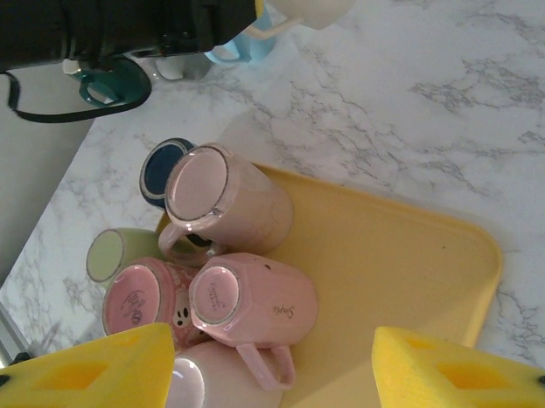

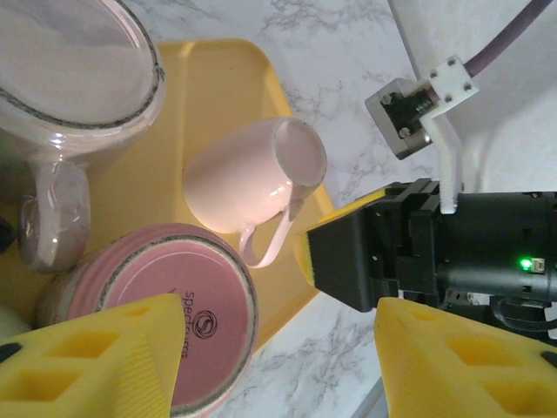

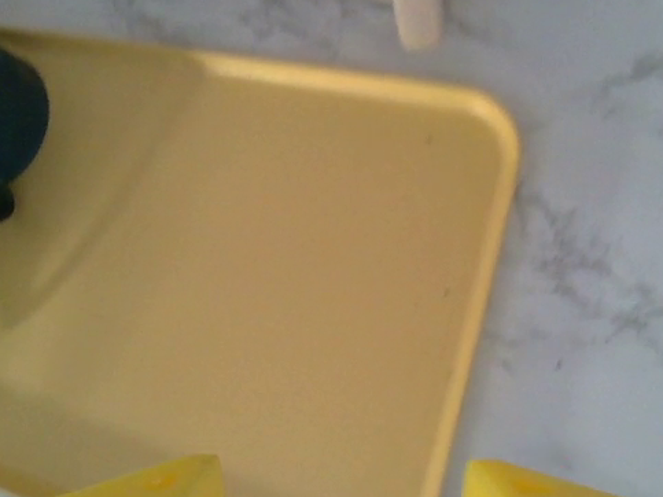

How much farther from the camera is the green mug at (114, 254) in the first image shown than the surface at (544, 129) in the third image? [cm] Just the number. 8.5
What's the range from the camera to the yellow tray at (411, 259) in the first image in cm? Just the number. 31.1
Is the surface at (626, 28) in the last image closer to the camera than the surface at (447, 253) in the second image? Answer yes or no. No
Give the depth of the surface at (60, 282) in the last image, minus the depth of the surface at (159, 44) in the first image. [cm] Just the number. 12.1
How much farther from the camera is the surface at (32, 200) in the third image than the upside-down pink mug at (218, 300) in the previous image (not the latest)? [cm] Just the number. 18.1
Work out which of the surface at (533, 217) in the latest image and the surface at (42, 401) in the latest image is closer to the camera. surface at (533, 217) in the latest image
